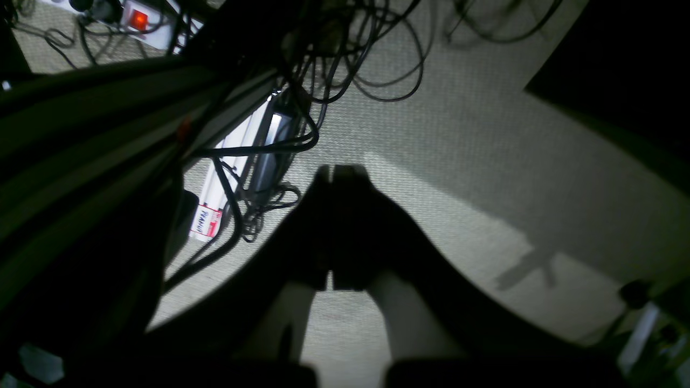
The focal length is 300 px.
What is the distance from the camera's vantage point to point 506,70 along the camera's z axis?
51.1cm

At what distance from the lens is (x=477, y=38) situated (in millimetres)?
488

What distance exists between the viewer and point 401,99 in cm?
54.7

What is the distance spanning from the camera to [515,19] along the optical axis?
474 mm

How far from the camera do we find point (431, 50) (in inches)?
19.55

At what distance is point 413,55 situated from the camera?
50.1 cm

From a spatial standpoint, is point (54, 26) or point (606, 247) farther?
point (606, 247)

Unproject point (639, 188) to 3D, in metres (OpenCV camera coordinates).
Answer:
(0.620, -0.013, 0.615)

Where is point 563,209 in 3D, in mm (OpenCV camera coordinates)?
(476, 34, 643)

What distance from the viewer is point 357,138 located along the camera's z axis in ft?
1.875

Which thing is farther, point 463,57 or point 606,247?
point 606,247

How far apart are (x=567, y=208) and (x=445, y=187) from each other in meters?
0.280

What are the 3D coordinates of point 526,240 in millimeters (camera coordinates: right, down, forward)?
(420, 106, 684)

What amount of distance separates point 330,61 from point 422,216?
37.0 cm

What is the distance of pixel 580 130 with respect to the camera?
555 millimetres

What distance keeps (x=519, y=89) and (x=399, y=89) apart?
214 millimetres

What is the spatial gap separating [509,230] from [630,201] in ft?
0.838

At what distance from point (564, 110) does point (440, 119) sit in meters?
0.225

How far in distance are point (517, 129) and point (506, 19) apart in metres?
0.191

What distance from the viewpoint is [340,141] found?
574 mm

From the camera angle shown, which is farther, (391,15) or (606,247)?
(606,247)
